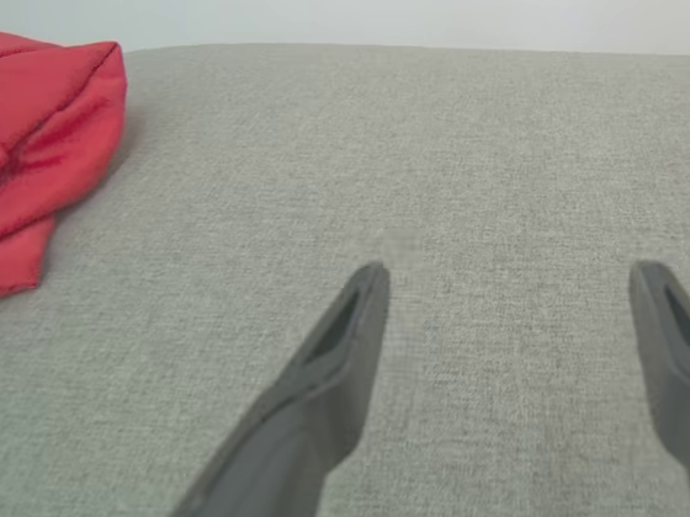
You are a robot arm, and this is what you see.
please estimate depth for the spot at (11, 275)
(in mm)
256
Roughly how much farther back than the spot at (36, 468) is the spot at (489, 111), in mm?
116
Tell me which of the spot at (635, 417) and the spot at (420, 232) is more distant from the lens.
spot at (420, 232)
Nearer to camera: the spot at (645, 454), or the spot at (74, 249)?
spot at (645, 454)
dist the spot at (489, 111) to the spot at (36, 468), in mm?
249
